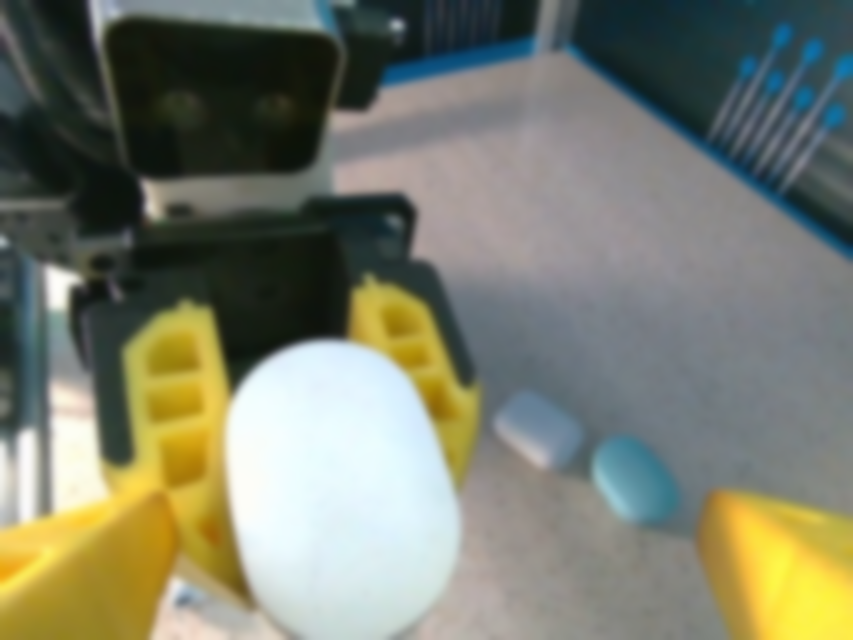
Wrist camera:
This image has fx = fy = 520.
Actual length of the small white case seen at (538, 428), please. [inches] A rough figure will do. about 2 inches
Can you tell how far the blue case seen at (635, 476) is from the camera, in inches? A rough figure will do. about 13 inches
